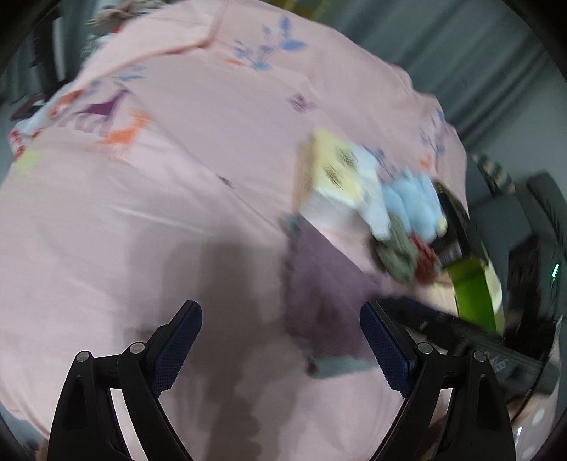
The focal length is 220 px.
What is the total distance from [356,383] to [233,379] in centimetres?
10.8

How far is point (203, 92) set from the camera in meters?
0.265

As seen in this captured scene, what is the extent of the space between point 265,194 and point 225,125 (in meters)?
0.120

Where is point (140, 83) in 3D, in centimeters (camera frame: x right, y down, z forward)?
(-21.7, -24.6, 21.5)

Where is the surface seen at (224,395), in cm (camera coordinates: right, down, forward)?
(-3.7, 10.1, 11.6)

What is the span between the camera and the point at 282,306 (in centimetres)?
16.8

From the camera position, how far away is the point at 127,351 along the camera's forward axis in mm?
61

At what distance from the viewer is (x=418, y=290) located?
263 millimetres

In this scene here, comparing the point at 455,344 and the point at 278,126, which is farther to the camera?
the point at 278,126

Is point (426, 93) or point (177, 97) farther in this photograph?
point (426, 93)

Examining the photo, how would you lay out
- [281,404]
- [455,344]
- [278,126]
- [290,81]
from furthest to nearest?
[290,81]
[278,126]
[281,404]
[455,344]

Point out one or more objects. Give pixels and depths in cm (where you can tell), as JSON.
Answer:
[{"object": "green-rimmed tray", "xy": [471, 287]}, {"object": "yellow tissue pack", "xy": [333, 170], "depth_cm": 20.5}, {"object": "blue plush toy", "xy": [413, 205], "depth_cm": 24.7}, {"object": "purple cloth", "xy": [319, 283], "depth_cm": 18.0}, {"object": "pink sheet", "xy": [159, 184], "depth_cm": 16.8}]

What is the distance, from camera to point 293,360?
150mm

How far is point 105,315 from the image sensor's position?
103mm

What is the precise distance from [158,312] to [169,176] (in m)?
0.119

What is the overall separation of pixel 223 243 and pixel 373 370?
0.178 metres

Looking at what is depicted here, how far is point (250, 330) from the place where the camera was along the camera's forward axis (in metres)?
0.148

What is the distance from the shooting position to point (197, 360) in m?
0.121
